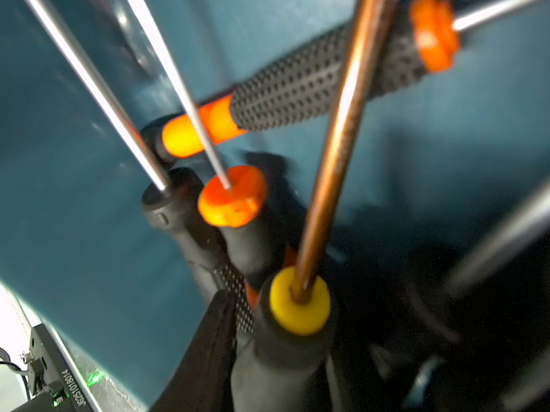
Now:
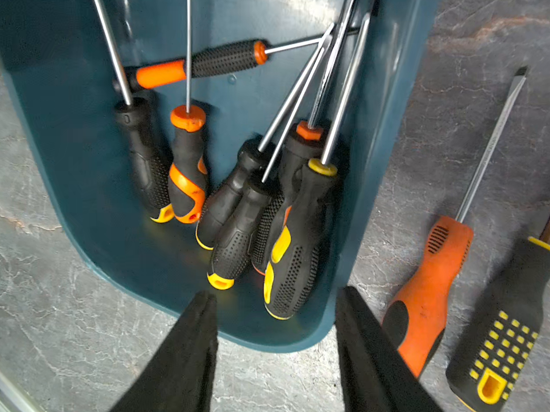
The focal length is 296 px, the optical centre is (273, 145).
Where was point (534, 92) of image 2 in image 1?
out of view
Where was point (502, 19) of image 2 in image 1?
out of view
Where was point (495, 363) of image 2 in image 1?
out of view
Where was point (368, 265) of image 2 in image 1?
out of view
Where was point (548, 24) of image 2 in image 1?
out of view
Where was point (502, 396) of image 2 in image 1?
out of view
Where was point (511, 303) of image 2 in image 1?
out of view
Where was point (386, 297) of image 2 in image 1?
out of view
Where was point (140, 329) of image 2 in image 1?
out of view
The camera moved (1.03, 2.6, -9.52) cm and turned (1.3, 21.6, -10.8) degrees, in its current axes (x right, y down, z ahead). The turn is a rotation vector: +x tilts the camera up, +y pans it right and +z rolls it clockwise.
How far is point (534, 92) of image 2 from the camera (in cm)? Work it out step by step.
Same point in image 1: out of view, so can't triangulate
Depth ≈ 18.5 cm
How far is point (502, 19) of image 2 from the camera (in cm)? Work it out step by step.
Same point in image 1: out of view, so can't triangulate
Depth ≈ 19.2 cm
